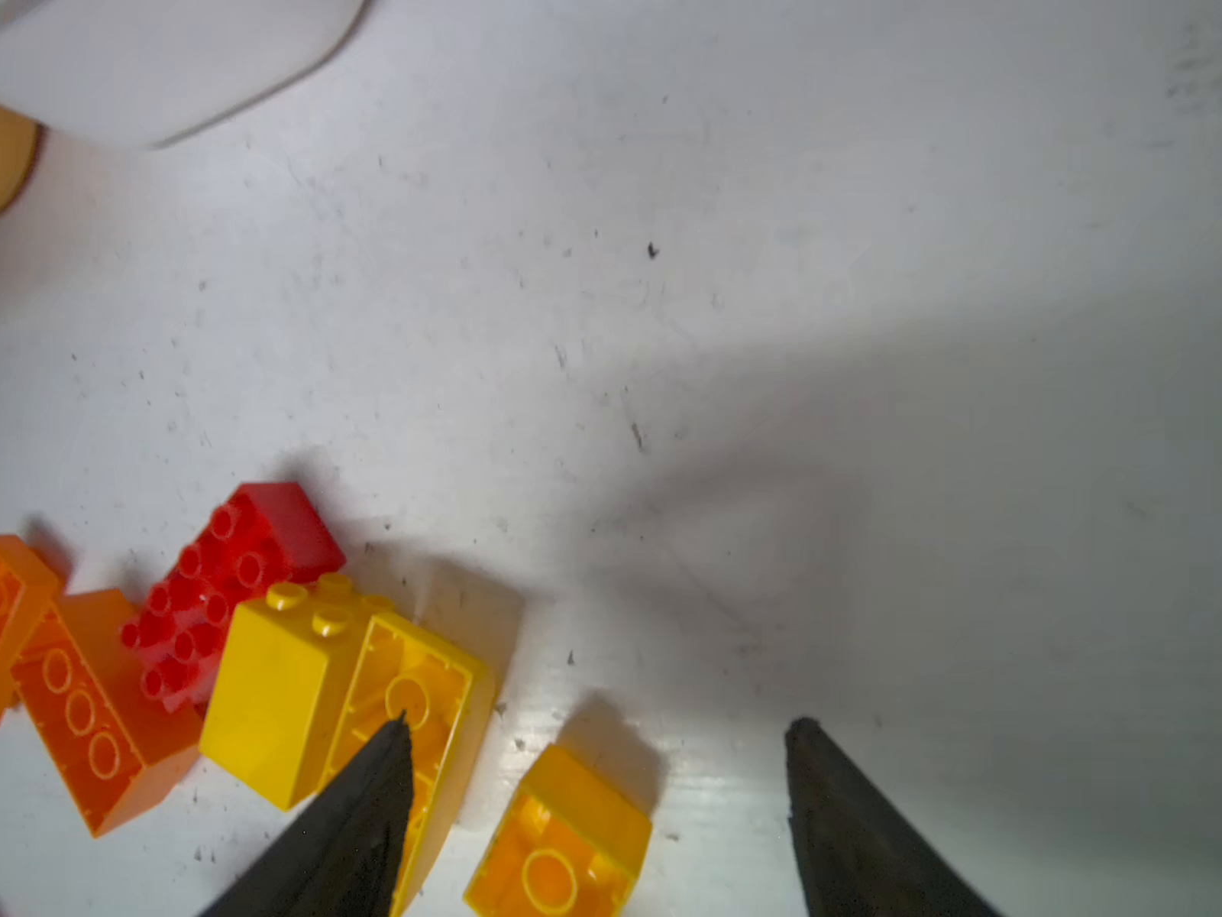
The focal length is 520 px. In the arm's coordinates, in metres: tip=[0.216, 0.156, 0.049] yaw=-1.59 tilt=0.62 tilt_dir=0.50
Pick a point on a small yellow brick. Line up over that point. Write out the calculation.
Small yellow brick: pixel (559, 841)
Where the gripper would land: (648, 669)
Error right in the picture ~ -0.015 m
Error up in the picture ~ -0.030 m
Picture right, in the arm's axes = (cos(yaw), sin(yaw)) = (cos(-1.59), sin(-1.59)) = (-0.019, -1.000)
Picture up, in the arm's axes = (-sin(yaw), cos(yaw)) = (1.000, -0.019)
Move = error right * picture right + error up * picture up = -0.015 * (-0.019, -1.000) + (-0.030) * (1.000, -0.019) = (-0.030, 0.016) m
New position = tip + move = (0.216, 0.156) + (-0.030, 0.016) = (0.186, 0.172) m
Distance to move = sqrt((-0.030)**2 + 0.016**2) = 0.034 m
Lined up to begin with (within 0.02 m)? 0.034 >= 0.02, so no
